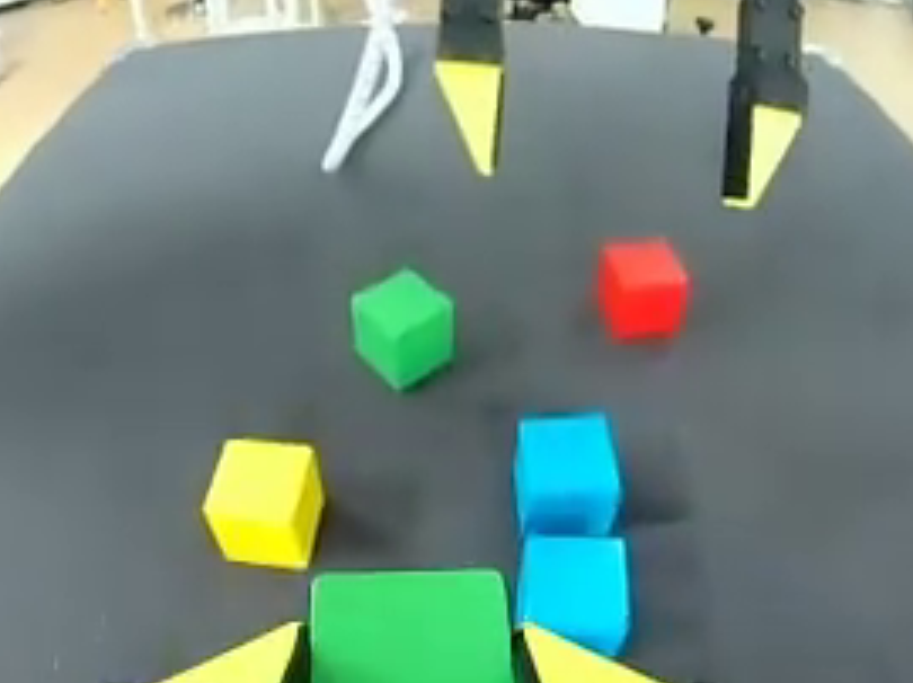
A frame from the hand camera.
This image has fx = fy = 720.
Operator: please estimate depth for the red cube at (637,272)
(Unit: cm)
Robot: 29.2 cm.
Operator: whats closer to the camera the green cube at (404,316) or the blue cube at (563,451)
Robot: The blue cube.
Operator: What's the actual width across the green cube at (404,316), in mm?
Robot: 39 mm.
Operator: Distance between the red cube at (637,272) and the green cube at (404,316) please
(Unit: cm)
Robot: 10.1 cm.
